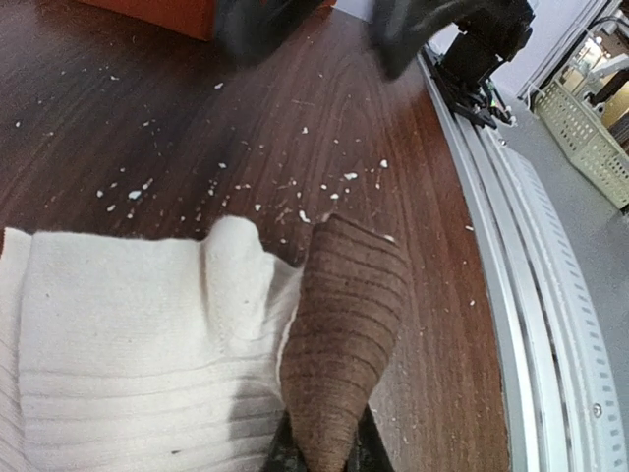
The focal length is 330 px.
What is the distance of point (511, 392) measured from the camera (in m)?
0.14

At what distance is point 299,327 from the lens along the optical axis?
90mm

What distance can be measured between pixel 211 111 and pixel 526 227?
24.1cm

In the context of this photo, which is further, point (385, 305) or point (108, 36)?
point (108, 36)

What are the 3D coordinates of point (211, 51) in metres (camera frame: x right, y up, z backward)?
(-0.083, 0.144, -0.208)

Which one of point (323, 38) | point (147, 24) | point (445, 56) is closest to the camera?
point (147, 24)

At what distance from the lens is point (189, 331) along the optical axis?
0.10 m

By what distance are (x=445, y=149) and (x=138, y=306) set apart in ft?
0.80

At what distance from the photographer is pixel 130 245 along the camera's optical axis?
106 mm

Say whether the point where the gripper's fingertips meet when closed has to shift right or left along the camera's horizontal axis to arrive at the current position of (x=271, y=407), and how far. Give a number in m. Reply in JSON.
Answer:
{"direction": "left", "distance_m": 0.017}

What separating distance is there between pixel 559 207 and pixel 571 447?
25.2 centimetres

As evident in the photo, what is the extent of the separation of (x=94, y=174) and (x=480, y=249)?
0.21 m

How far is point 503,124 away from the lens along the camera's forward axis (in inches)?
14.37

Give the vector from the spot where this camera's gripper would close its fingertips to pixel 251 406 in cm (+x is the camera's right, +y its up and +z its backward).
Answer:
(-2.3, 0.3, 0.2)

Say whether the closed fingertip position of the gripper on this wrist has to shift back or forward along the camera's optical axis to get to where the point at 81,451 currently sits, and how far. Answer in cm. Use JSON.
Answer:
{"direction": "back", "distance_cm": 2.9}

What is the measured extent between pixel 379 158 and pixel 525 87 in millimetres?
576

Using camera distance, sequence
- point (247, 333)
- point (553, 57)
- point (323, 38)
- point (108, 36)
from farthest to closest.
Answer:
point (553, 57) > point (323, 38) > point (108, 36) > point (247, 333)

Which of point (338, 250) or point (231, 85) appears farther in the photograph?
point (231, 85)

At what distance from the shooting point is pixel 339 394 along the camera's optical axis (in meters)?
0.07

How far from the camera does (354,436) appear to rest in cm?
6.9

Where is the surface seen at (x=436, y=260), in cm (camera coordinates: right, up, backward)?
(6.0, -0.8, -16.8)

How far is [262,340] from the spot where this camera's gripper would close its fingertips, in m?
0.03

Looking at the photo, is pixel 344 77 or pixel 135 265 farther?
pixel 344 77

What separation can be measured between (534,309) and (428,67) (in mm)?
342

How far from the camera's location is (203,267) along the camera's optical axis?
110mm

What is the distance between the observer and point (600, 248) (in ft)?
0.95

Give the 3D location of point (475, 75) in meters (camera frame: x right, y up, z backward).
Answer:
(0.184, 0.207, -0.338)
